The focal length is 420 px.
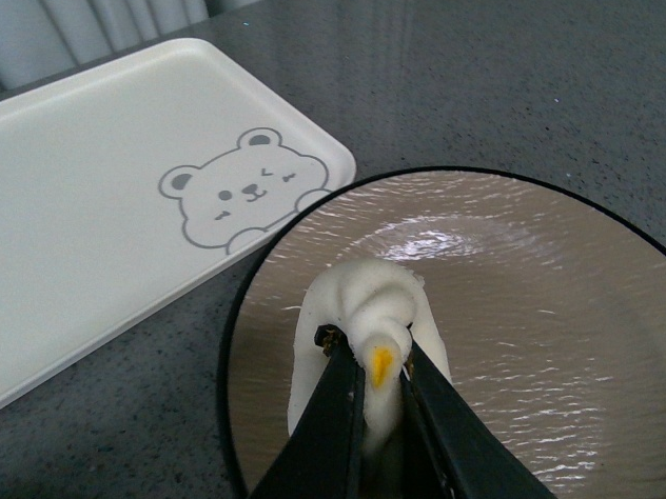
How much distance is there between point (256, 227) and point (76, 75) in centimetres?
26.5

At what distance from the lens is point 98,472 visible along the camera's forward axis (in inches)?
7.42

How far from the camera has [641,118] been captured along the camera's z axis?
346 mm

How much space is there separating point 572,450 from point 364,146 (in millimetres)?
244

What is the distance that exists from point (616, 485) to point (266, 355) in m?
0.148

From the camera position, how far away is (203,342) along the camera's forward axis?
228mm

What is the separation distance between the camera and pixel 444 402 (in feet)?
0.234

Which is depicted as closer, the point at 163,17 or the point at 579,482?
the point at 579,482

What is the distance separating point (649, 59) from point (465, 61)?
175 millimetres

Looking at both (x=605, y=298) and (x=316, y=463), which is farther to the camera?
(x=605, y=298)

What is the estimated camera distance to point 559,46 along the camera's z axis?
0.419m

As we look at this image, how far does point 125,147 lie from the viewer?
0.343 m

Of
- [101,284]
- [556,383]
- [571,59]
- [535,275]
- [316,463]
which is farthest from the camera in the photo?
[571,59]

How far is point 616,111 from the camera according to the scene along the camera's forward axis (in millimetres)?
352

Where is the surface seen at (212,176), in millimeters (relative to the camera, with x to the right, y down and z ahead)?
(-91, -55, 318)

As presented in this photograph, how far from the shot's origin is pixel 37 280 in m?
0.254

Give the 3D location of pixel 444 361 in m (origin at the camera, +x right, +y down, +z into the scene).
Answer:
(0.026, 0.026, 0.098)

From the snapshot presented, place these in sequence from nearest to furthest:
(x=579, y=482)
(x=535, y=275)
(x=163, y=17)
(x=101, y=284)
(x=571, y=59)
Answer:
(x=579, y=482), (x=535, y=275), (x=101, y=284), (x=571, y=59), (x=163, y=17)

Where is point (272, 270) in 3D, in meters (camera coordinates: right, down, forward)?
(-0.029, 0.010, 0.202)

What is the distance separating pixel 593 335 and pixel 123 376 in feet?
0.772

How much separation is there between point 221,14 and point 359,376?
536 millimetres

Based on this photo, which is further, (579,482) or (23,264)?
(23,264)

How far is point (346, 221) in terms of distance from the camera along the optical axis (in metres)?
0.225
